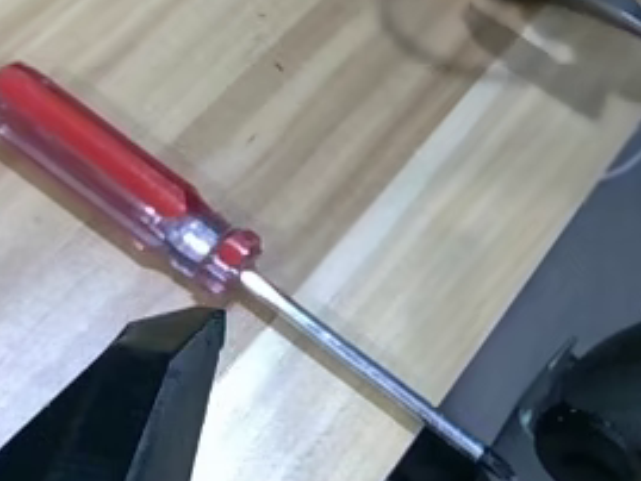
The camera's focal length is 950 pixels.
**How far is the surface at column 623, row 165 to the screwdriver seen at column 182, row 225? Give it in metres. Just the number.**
0.900

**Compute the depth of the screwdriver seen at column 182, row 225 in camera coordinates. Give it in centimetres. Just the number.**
27.3

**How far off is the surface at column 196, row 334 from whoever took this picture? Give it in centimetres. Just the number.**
11.3

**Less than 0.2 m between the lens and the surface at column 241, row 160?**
Nope

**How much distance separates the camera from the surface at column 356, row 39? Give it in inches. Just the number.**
12.6

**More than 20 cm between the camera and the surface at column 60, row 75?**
Yep

